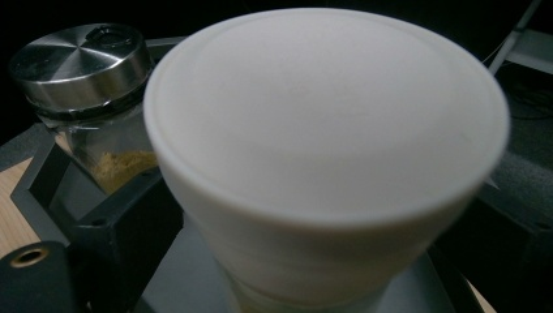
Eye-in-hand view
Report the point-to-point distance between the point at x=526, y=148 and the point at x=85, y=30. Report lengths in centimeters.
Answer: 165 cm.
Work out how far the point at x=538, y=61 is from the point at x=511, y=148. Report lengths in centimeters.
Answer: 38 cm.
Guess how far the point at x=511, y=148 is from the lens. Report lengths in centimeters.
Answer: 126 cm.
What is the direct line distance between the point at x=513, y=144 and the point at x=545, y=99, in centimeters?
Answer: 47 cm.
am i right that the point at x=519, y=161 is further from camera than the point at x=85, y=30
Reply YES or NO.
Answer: YES.
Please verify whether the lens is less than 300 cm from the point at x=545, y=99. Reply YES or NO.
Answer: YES.
